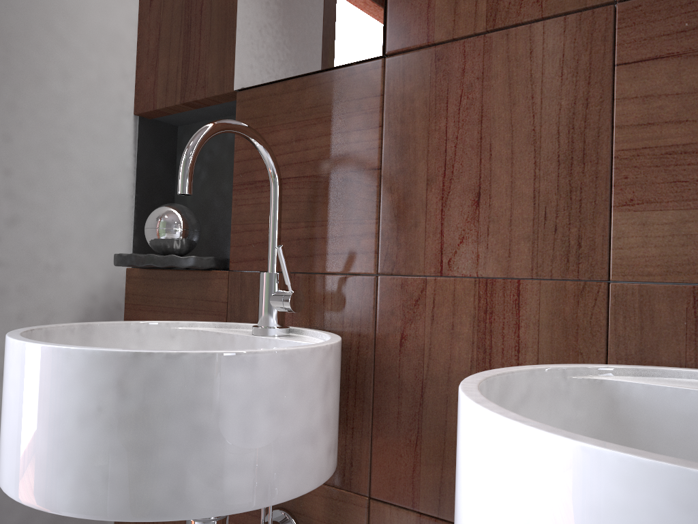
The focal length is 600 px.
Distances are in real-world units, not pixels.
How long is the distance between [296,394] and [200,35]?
2.54ft

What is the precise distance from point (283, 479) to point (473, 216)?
1.30 feet

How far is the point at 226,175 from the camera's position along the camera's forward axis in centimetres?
125

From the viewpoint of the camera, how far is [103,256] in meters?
1.21

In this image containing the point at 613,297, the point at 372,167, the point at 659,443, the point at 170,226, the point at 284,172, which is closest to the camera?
the point at 659,443

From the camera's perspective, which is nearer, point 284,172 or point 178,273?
point 284,172

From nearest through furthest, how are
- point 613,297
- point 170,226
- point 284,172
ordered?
point 613,297 < point 284,172 < point 170,226

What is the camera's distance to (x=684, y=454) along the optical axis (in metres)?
0.56

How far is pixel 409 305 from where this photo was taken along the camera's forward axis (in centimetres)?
84

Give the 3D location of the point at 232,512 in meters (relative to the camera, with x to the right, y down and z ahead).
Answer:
(-0.12, 0.26, 0.62)

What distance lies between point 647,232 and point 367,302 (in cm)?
38

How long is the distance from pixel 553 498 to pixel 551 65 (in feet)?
1.86

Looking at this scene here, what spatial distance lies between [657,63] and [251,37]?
0.66 meters

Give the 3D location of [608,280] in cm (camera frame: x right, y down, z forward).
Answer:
(29, 2, 68)

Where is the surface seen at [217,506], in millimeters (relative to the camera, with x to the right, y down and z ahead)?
(-132, 246, 609)

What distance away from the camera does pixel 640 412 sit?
58 cm

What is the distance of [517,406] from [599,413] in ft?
0.33

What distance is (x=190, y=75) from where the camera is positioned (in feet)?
3.78

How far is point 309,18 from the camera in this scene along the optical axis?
38.0 inches

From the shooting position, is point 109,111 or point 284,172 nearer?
point 284,172

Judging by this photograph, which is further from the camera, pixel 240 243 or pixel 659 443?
pixel 240 243

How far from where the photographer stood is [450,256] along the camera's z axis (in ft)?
2.63

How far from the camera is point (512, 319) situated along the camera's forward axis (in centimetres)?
75
